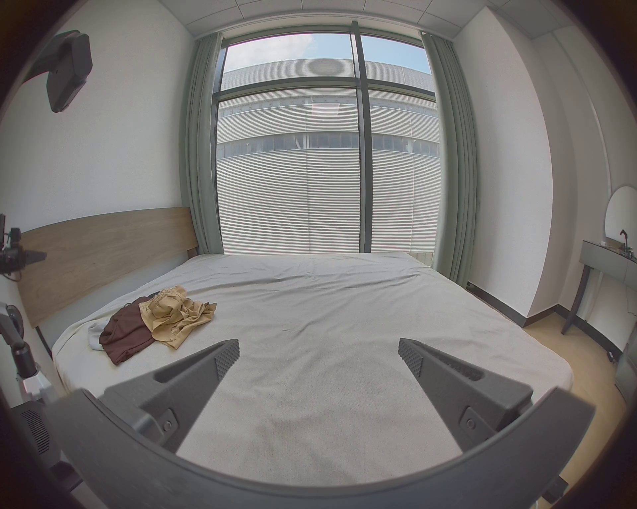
The depth at the spot at (460, 237) is 1.27 m.
The estimated depth of the spot at (421, 327) from the camera is 0.49 m.
The z-distance from the camera to the spot at (333, 147) is 1.39 m.
